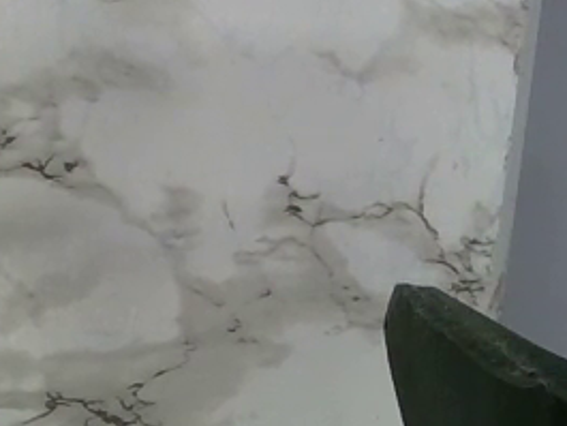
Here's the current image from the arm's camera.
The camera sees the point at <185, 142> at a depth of 23cm.
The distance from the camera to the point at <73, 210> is 22cm.
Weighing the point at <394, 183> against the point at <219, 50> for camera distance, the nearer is the point at <219, 50>.
